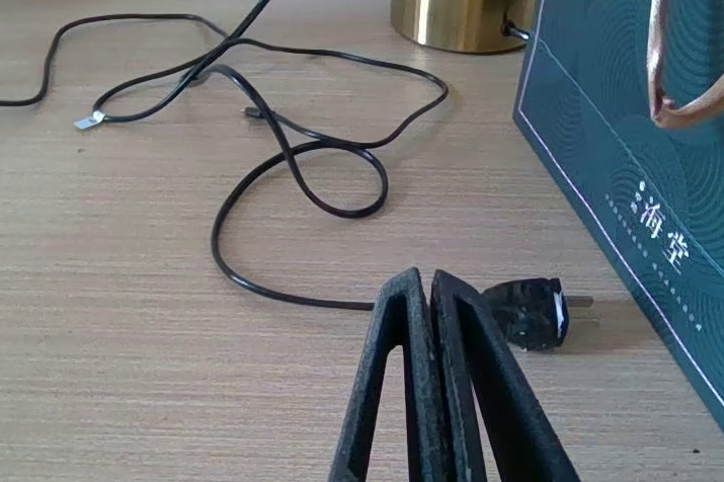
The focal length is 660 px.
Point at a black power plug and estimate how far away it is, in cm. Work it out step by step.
Location: (533, 313)
Edges: (533, 278), (550, 348)
Size in pixels = sqrt((550 - 533)**2 + (348 - 278)**2) = 72 px
True size ~ 3.0 cm
Depth = focal length * true size / size in pixels = 660 * 3.0 / 72 = 27.5 cm
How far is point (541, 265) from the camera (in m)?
0.31
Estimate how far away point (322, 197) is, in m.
0.35
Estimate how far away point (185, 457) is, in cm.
24.2
